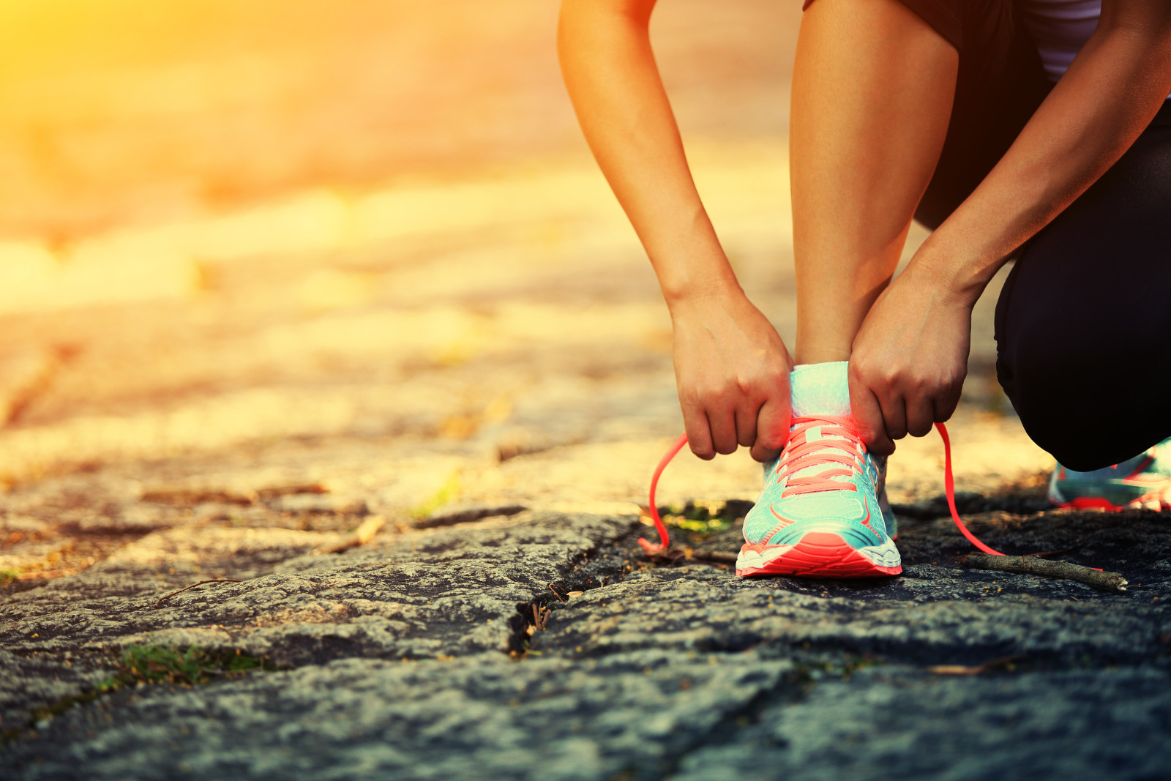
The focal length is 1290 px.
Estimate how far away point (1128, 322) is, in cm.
80.6
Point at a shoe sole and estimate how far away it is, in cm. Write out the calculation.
Position in the image: (819, 558)
Edge pixels: (737, 558), (901, 561)
Apparent size = √((901 − 737)² + (561 − 558)²) = 164 px
Actual size ≈ 9.8 cm
Depth = focal length × actual size / apparent size = 1290 × 9.8 / 164 = 77.1 cm
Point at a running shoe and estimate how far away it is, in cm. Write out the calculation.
Position in the image: (821, 507)
Edge pixels: (806, 574), (843, 415)
Apparent size = √((843 − 806)² + (574 − 415)²) = 163 px
Actual size ≈ 10.0 cm
Depth = focal length × actual size / apparent size = 1290 × 10.0 / 163 = 79.1 cm
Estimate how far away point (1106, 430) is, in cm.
83.2
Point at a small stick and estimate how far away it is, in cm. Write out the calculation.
Position in the image: (1046, 569)
Edge pixels: (960, 558), (1125, 582)
Apparent size = √((1125 − 960)² + (582 − 558)²) = 167 px
Actual size ≈ 10.2 cm
Depth = focal length × actual size / apparent size = 1290 × 10.2 / 167 = 78.8 cm
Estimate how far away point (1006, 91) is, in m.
0.94
